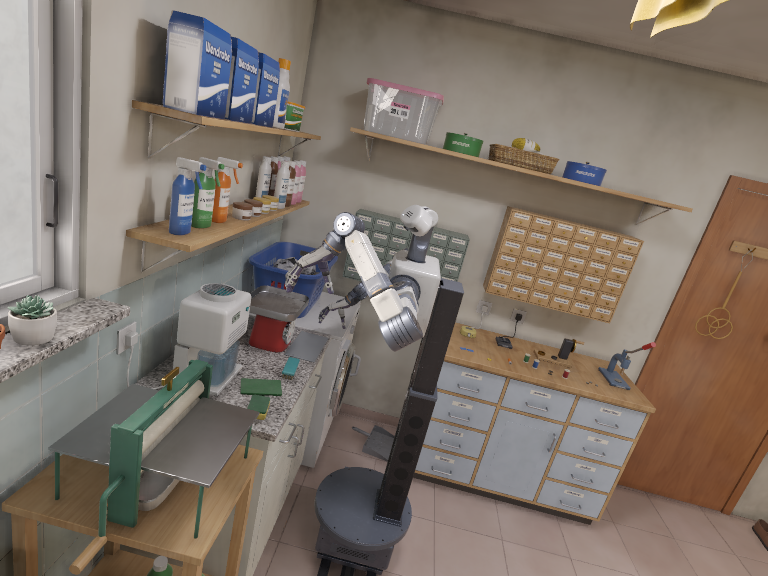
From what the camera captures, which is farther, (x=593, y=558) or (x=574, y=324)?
(x=574, y=324)

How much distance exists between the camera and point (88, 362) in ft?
4.19

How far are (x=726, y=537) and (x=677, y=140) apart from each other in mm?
2465

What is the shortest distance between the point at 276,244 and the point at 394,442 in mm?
1359

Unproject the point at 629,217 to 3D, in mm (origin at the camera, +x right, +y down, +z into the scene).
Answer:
(1413, -406, 2555)

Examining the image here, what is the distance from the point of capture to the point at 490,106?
97.13 inches

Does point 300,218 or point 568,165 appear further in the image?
point 300,218

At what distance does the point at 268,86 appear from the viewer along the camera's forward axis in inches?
63.98

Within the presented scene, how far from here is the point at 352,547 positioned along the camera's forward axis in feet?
6.08

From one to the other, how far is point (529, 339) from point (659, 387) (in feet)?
2.87

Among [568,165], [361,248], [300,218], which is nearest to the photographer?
[361,248]

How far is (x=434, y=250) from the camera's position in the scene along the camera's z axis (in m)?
2.57

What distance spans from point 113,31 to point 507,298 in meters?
2.32

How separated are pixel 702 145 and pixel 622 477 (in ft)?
7.08

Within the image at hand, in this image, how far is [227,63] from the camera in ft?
4.28

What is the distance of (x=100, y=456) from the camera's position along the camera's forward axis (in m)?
1.06

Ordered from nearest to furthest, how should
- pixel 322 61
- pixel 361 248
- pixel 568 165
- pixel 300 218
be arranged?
1. pixel 361 248
2. pixel 568 165
3. pixel 322 61
4. pixel 300 218

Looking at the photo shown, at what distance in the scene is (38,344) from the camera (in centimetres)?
96.4

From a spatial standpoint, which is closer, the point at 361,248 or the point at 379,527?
the point at 361,248

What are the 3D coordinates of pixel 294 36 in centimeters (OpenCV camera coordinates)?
(-44.7, -125.7, 221.8)

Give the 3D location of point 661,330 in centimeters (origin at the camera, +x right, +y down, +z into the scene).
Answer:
(168.8, 25.9, 269.9)

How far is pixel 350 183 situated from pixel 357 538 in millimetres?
1867

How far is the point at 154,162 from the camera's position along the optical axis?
1.35 metres
